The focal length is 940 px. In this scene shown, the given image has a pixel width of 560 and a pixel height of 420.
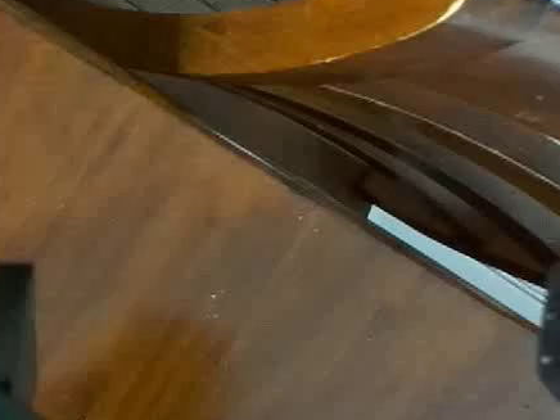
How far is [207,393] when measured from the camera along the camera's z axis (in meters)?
0.554

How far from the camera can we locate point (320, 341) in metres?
0.577

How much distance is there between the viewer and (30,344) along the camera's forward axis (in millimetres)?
140

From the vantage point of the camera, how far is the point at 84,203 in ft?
1.560

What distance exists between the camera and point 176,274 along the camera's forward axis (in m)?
0.515

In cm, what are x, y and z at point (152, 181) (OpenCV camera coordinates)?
(-6.7, -1.5, 48.9)

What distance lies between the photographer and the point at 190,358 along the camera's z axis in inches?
21.22

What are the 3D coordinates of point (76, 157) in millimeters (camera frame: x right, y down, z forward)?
(-103, -27, 465)

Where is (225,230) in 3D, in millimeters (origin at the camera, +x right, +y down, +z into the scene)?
(-31, 11, 519)

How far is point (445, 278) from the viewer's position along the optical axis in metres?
0.604

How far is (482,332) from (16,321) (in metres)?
0.530

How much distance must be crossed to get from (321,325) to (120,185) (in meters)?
0.162

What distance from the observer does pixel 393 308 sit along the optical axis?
594 mm

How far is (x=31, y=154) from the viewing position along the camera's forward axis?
1.489 feet
